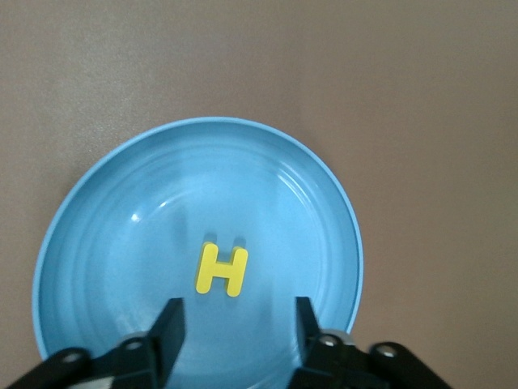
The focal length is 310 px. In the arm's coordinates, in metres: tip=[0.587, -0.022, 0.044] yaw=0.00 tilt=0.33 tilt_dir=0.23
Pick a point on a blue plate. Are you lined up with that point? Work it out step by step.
Blue plate: pixel (98, 211)
Going straight down, the gripper lands at: (223, 286)
Gap right in the picture ≈ -0.071 m
Gap up in the picture ≈ 0.052 m
Picture right, in the arm's axes = (cos(yaw), sin(yaw)) = (cos(0.00), sin(0.00)) = (1.000, 0.000)
Picture up, in the arm's axes = (-sin(yaw), cos(yaw)) = (0.000, 1.000)
Move = gap right × picture right + gap up × picture up = -0.071 × (1.000, 0.000) + 0.052 × (0.000, 1.000) = (-0.071, 0.052) m
Goal = tip + move = (0.587, -0.022) + (-0.071, 0.052) = (0.516, 0.030) m
Length of the move = √((-0.071)² + 0.052²) = 0.088 m
Lined up (within 0.02 m)? 0.088 ≥ 0.02, so no
